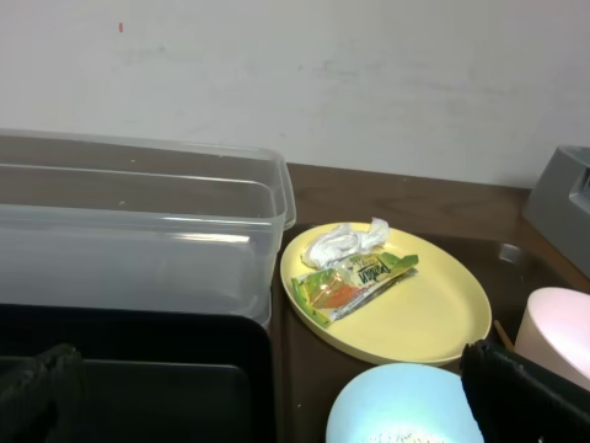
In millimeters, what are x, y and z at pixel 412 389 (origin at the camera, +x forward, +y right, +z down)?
(253, 73, 105)

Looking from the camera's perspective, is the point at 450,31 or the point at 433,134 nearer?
the point at 450,31

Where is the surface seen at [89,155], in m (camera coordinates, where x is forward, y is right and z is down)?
(0.483, -0.258, -0.082)

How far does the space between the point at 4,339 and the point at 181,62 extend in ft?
1.336

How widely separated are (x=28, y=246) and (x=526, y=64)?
63.9 cm

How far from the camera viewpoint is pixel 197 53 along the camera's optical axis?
0.529 m

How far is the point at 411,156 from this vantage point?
631 mm

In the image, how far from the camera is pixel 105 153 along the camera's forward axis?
488mm

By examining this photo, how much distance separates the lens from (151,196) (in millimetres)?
491

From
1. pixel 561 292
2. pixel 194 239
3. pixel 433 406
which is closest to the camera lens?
pixel 433 406

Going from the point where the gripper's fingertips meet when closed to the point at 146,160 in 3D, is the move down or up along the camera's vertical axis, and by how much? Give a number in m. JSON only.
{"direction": "up", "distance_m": 0.112}

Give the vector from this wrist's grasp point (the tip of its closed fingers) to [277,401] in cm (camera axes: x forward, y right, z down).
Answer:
(14.8, -0.5, 7.6)

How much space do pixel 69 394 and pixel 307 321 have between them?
0.240 m

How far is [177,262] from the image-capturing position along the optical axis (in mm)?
309

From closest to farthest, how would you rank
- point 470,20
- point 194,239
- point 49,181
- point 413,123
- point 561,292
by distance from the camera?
point 194,239 < point 561,292 < point 49,181 < point 470,20 < point 413,123

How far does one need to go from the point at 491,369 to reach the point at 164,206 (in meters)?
0.457

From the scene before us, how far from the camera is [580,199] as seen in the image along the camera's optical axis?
0.484 m

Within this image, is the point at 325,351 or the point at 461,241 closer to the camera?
the point at 325,351

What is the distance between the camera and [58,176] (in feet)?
1.517

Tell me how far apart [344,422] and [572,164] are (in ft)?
1.483

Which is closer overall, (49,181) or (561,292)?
(561,292)

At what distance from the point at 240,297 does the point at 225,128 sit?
0.334 meters

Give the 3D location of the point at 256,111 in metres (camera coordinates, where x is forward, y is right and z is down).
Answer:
(0.576, -0.057, -0.159)

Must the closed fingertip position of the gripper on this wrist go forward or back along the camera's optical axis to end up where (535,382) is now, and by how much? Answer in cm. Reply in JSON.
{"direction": "back", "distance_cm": 2.1}

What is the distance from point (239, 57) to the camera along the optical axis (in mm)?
536

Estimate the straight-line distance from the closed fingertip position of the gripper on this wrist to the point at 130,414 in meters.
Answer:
0.195

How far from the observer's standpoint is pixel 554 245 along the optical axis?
0.510 metres
